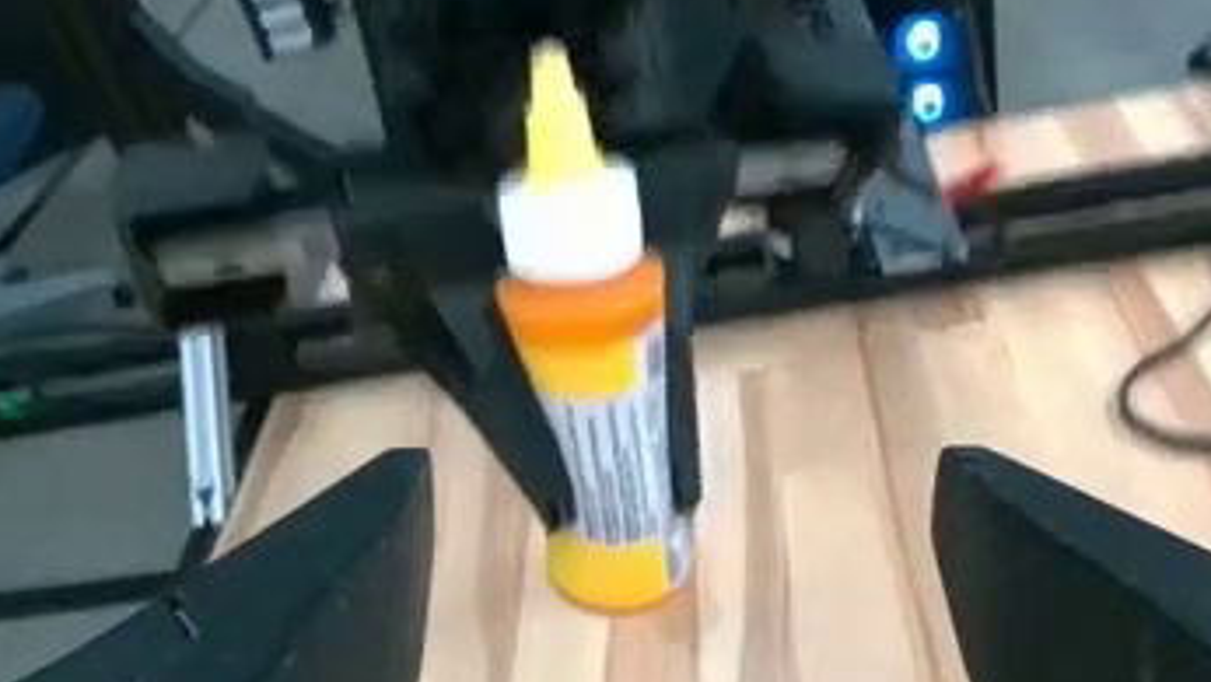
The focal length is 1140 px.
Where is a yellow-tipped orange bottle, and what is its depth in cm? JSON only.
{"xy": [586, 281], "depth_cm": 21.7}
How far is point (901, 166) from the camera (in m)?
0.743
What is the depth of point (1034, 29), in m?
2.736
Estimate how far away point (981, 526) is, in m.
0.094
